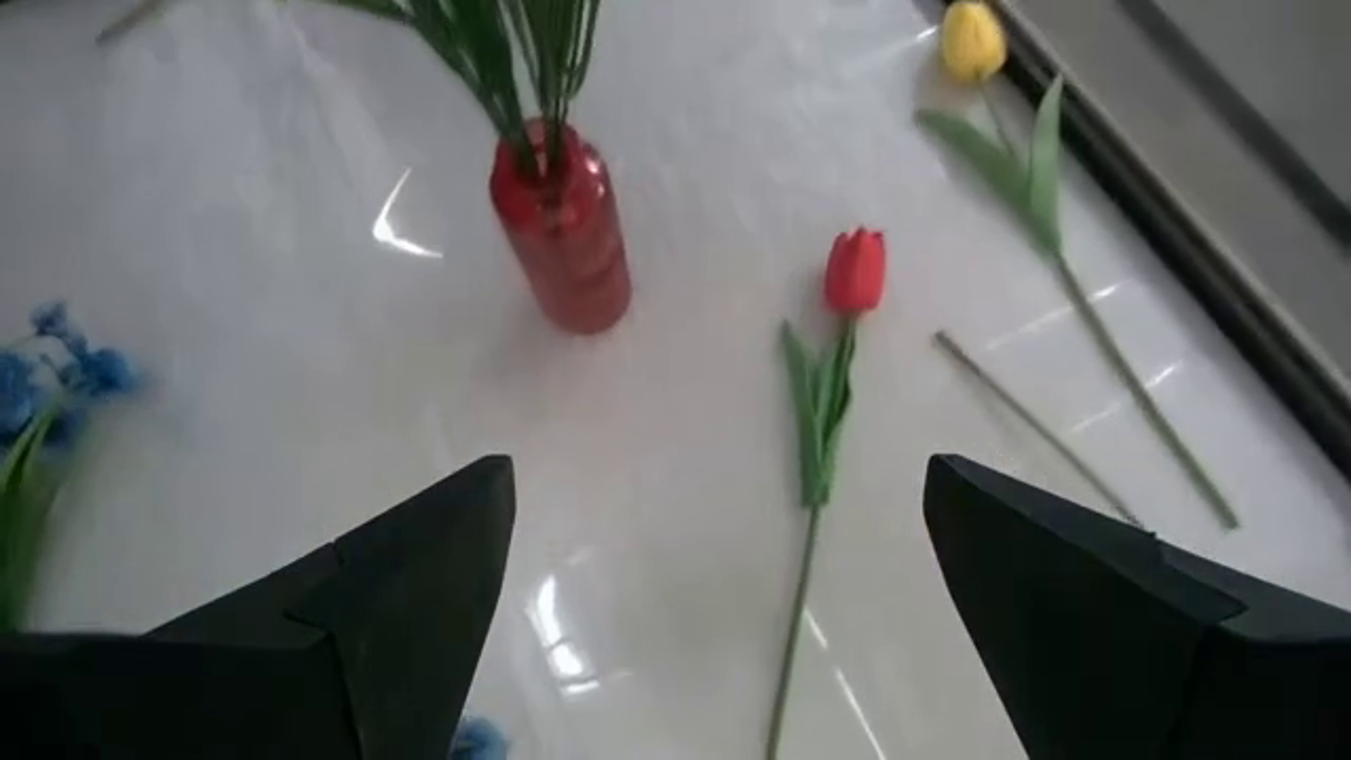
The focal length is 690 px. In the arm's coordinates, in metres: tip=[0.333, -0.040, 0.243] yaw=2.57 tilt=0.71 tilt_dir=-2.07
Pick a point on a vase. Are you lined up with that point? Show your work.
Vase: pixel (564, 237)
Going straight down, the gripper lands at: (724, 578)
Gap right in the image ≈ -0.063 m
Gap up in the image ≈ 0.127 m
Image right, in the arm's axes = (cos(yaw), sin(yaw)) = (cos(2.57), sin(2.57)) = (-0.841, 0.541)
Image up, in the arm's axes = (-sin(yaw), cos(yaw)) = (-0.541, -0.841)
Move = gap right × image right + gap up × image up = -0.063 × (-0.841, 0.541) + 0.127 × (-0.541, -0.841) = (-0.016, -0.141) m
Goal = tip + move = (0.333, -0.040) + (-0.016, -0.141) = (0.317, -0.181) m
Distance to move = √((-0.016)² + (-0.141)²) = 0.142 m
Lined up (within 0.02 m)? 0.142 ≥ 0.02, so no
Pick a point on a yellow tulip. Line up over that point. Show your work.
Yellow tulip: pixel (969, 41)
Going straight down, the gripper lands at: (724, 578)
Gap right in the image ≈ 0.153 m
Gap up in the image ≈ 0.307 m
Image right, in the arm's axes = (cos(yaw), sin(yaw)) = (cos(2.57), sin(2.57)) = (-0.841, 0.541)
Image up, in the arm's axes = (-sin(yaw), cos(yaw)) = (-0.541, -0.841)
Move = gap right × image right + gap up × image up = 0.153 × (-0.841, 0.541) + 0.307 × (-0.541, -0.841) = (-0.295, -0.175) m
Goal = tip + move = (0.333, -0.040) + (-0.295, -0.175) = (0.038, -0.215) m
Distance to move = √((-0.295)² + (-0.175)²) = 0.343 m
Lined up already (within 0.02 m)? 0.343 ≥ 0.02, so no
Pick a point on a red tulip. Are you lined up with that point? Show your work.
Red tulip: pixel (855, 271)
Going straight down, the gripper lands at: (724, 578)
Gap right in the image ≈ 0.073 m
Gap up in the image ≈ 0.154 m
Image right, in the arm's axes = (cos(yaw), sin(yaw)) = (cos(2.57), sin(2.57)) = (-0.841, 0.541)
Image up, in the arm's axes = (-sin(yaw), cos(yaw)) = (-0.541, -0.841)
Move = gap right × image right + gap up × image up = 0.073 × (-0.841, 0.541) + 0.154 × (-0.541, -0.841) = (-0.145, -0.090) m
Goal = tip + move = (0.333, -0.040) + (-0.145, -0.090) = (0.188, -0.130) m
Distance to move = √((-0.145)² + (-0.090)²) = 0.171 m
Lined up (within 0.02 m)? 0.171 ≥ 0.02, so no
